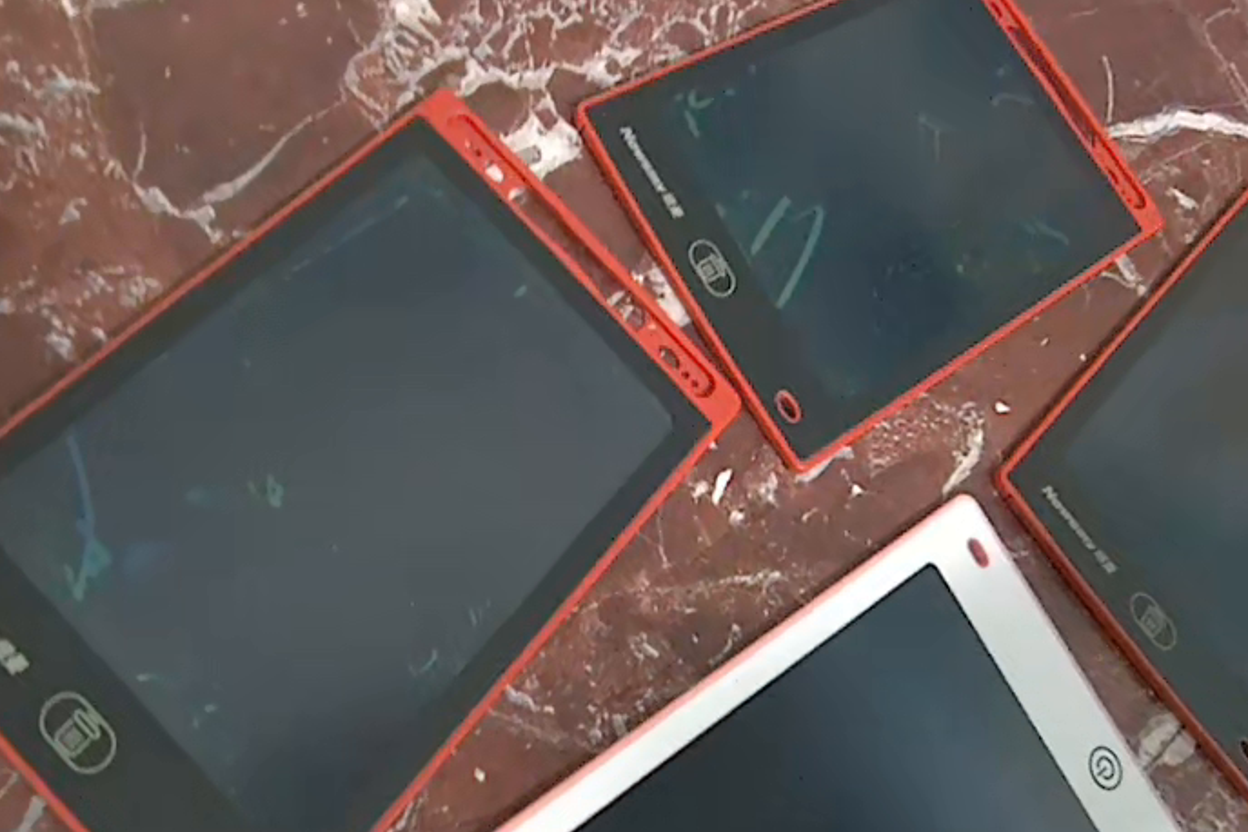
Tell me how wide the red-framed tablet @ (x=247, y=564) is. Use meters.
0.143 meters.
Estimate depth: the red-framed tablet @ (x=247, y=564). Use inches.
13.2 inches.
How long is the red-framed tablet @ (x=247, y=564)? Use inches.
8.8 inches.
